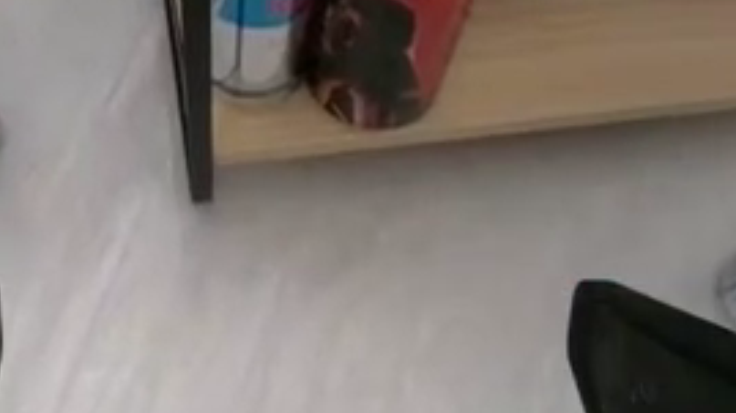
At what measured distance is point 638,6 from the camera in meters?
0.493

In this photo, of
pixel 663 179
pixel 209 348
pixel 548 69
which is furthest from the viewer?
pixel 663 179

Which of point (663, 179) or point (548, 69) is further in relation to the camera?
point (663, 179)

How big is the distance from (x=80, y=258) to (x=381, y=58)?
0.178m

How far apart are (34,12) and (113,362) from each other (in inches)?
8.50

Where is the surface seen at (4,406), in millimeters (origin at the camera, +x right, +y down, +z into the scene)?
(-165, 92, 385)

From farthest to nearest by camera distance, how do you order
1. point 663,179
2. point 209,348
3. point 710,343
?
point 663,179
point 209,348
point 710,343

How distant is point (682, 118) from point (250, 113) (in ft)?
0.811

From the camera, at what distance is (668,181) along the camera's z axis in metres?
0.502

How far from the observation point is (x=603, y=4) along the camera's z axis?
0.490m

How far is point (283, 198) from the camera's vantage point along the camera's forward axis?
458mm

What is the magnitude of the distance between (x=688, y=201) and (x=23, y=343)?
345 millimetres

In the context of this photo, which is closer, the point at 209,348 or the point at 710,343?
the point at 710,343

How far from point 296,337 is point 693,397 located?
34.4 centimetres

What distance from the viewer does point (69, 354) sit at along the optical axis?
40.1 centimetres

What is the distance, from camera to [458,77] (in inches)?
17.84

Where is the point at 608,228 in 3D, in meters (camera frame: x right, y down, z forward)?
(0.118, 0.010, 0.482)

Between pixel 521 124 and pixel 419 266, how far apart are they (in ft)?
0.279

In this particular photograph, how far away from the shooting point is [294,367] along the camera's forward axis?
0.418m

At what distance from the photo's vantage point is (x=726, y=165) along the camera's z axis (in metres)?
0.512

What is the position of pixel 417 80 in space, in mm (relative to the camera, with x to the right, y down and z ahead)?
(19, -55, 390)

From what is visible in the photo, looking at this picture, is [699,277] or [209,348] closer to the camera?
[209,348]

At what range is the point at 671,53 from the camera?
482 millimetres
